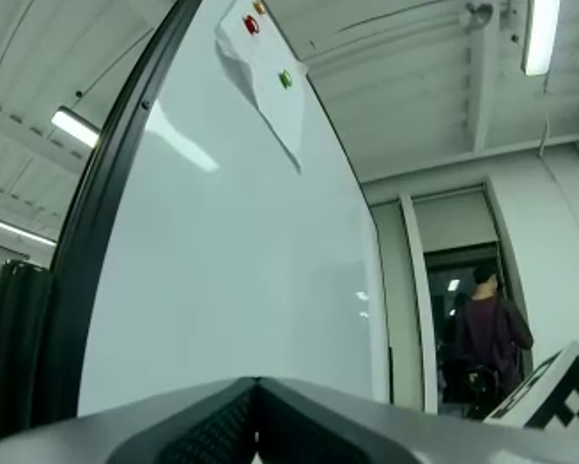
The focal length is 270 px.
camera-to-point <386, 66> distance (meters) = 1.63
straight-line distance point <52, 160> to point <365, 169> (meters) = 3.09
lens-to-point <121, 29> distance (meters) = 1.26
